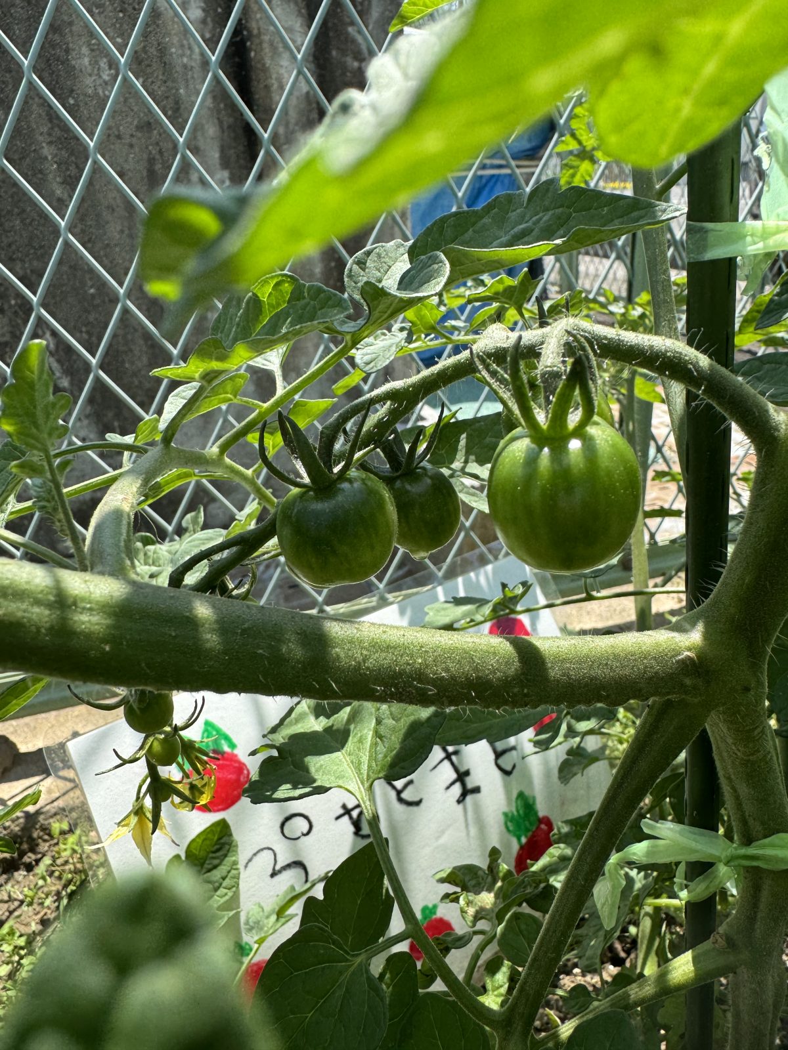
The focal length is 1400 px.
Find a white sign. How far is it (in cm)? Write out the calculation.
Location: (333, 818)
Opposite edges: (94, 818), (602, 764)
Apparent size = √((602 − 94)² + (818 − 764)²) = 511 px
Physical size ≈ 21.1 cm
Depth = focal length × physical size ÷ apparent size = 1400 × 21.1 ÷ 511 = 57.8 cm
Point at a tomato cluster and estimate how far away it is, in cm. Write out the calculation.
Location: (360, 508)
Opposite edges: (278, 514), (458, 498)
Apparent size = √((458 − 278)² + (514 − 498)²) = 181 px
Physical size ≈ 3.9 cm
Depth = focal length × physical size ÷ apparent size = 1400 × 3.9 ÷ 181 = 30.2 cm
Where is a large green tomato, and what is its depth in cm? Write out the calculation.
Location: (565, 497)
Opposite edges: (492, 517), (639, 477)
Apparent size = √((639 − 492)² + (517 − 477)²) = 152 px
Physical size ≈ 3.0 cm
Depth = focal length × physical size ÷ apparent size = 1400 × 3.0 ÷ 152 = 27.6 cm
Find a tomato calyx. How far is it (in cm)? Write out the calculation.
Location: (551, 386)
Opposite edges: (479, 373), (598, 396)
Apparent size = √((598 − 479)² + (396 − 373)²) = 121 px
Physical size ≈ 2.4 cm
Depth = focal length × physical size ÷ apparent size = 1400 × 2.4 ÷ 121 = 27.8 cm
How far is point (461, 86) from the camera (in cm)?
13.3
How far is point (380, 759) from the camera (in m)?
0.40
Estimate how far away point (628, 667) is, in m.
0.28
